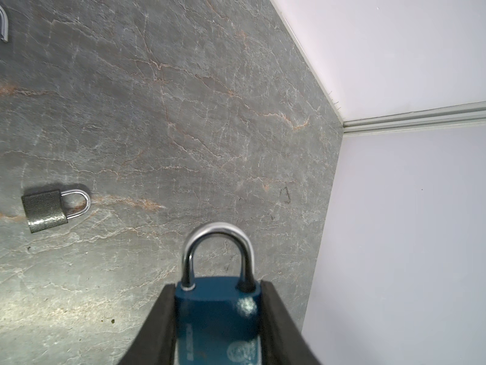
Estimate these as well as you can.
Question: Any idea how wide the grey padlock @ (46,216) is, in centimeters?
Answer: About 3.1 cm

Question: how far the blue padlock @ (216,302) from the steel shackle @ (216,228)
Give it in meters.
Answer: About 0.026 m

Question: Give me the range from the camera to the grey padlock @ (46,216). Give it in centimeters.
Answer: About 18.6 cm

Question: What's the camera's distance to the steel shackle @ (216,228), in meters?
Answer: About 0.084 m

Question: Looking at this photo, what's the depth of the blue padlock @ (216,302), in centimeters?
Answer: About 7.9 cm

